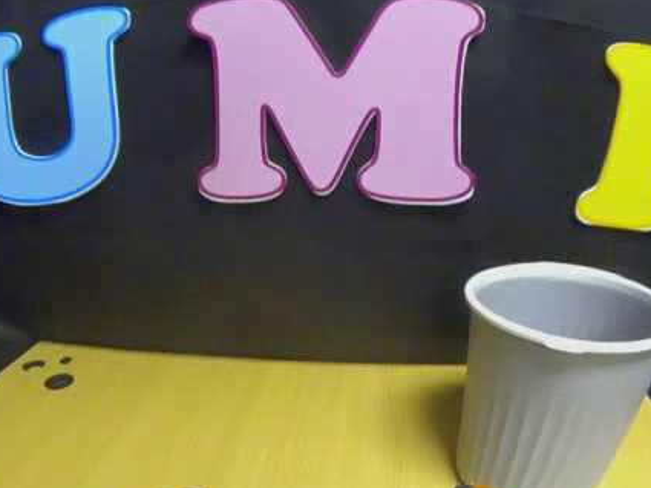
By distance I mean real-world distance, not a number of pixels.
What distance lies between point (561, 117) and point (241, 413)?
1.962ft

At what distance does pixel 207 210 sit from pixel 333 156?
0.179 metres

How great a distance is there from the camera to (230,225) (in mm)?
628

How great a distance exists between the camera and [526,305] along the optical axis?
20.67 inches

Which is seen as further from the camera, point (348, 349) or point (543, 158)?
point (348, 349)

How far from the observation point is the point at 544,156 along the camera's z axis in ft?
1.829

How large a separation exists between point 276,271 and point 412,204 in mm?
209

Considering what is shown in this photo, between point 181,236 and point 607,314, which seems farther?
point 181,236

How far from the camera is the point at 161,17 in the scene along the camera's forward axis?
508 millimetres

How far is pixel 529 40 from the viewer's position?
1.628 ft

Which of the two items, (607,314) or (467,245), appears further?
(467,245)

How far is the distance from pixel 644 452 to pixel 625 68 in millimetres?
568

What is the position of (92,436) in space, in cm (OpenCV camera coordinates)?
(-28.6, 26.1, 50.6)

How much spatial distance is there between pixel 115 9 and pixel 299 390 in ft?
2.096

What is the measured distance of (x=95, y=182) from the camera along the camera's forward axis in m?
0.589

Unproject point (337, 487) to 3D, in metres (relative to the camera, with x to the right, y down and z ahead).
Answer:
(0.014, 0.303, 0.479)

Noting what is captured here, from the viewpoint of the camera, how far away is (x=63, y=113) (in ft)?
1.778

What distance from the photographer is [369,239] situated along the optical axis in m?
0.627

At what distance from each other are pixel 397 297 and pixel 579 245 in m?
0.267

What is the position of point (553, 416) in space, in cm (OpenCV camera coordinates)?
(19.5, 16.2, 36.0)

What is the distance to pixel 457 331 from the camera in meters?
0.684
